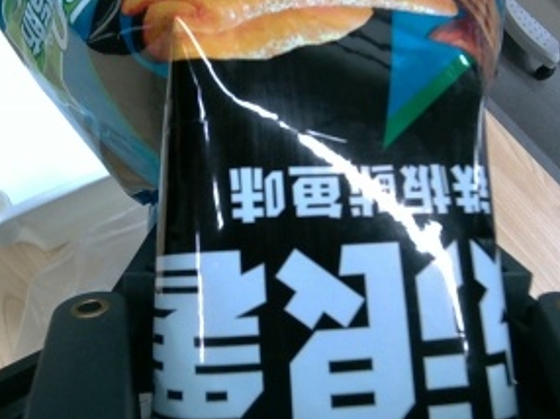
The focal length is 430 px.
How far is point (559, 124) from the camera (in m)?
1.581
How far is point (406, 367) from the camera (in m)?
0.060
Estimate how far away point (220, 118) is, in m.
0.063
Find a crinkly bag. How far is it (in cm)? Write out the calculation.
Position in the image: (331, 335)
Edges: (161, 207), (489, 198)
Apparent size = sqrt((489 - 161)^2 + (207 - 198)^2) = 328 px
Physical size ≈ 5.0 cm
Distance from the camera = focal length * physical size / apparent size = 430 * 5.0 / 328 = 6.6 cm
